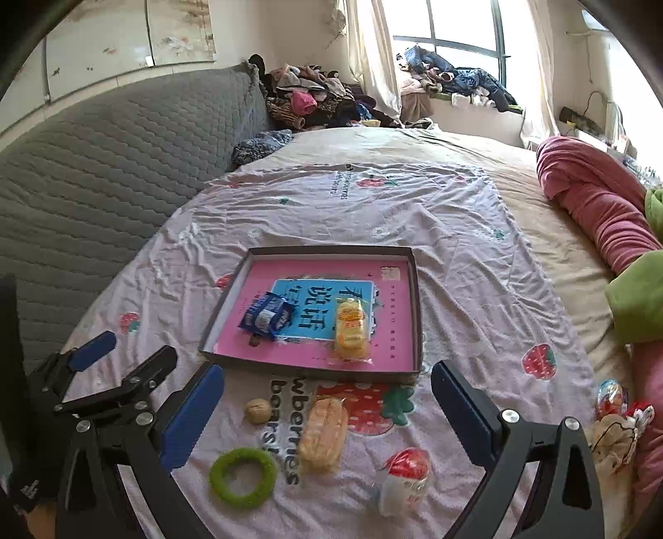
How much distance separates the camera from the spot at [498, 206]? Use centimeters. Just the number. 51
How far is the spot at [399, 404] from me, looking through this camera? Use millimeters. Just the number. 269
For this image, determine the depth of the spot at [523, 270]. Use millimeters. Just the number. 375
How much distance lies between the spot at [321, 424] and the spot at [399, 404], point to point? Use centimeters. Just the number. 9
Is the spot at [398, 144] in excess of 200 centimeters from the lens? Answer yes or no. No.
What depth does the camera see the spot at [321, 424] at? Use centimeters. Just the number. 24
